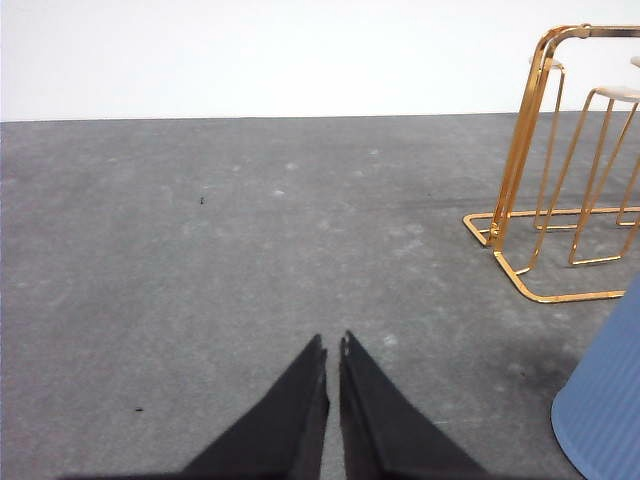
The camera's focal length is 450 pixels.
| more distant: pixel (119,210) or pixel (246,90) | pixel (246,90) |
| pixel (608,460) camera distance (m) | 0.210 |
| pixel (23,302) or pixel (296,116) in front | pixel (23,302) |
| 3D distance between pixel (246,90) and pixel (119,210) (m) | 0.318 |
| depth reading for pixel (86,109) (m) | 0.664 |
